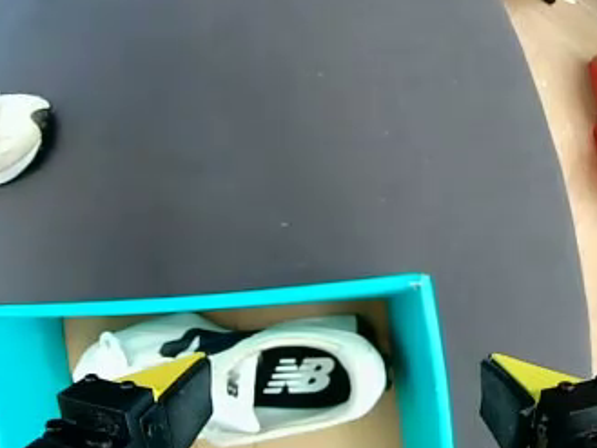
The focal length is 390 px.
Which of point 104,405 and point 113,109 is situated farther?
point 113,109

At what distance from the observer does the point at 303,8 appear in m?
0.432

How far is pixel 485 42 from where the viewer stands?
0.411 m

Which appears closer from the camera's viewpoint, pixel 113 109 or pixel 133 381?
pixel 133 381

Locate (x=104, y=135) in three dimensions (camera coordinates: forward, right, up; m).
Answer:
(0.414, -0.237, 0.104)

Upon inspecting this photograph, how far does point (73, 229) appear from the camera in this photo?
39.4 cm

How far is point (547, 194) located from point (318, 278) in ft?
0.903

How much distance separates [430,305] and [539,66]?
1.499m

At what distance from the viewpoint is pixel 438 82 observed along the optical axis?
0.402 m

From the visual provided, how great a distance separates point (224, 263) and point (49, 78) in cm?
38.3

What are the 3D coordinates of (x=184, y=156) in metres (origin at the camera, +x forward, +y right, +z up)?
(0.401, -0.125, 0.072)

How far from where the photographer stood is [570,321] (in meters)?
0.341

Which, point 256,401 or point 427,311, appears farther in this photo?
point 256,401

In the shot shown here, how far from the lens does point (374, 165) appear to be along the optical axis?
38.7 cm

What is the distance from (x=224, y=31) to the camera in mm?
431

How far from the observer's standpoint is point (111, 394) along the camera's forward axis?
7.5 centimetres

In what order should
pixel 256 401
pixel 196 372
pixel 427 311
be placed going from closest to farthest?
pixel 196 372
pixel 427 311
pixel 256 401

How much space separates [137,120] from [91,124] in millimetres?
68

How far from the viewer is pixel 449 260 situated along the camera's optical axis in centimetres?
36.4

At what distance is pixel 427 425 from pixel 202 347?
180 mm

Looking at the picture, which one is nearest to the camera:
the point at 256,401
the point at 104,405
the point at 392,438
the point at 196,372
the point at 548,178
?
the point at 104,405

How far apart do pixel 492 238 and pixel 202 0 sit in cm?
46.9

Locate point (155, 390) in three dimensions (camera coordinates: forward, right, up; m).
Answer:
(0.086, -0.037, -0.042)
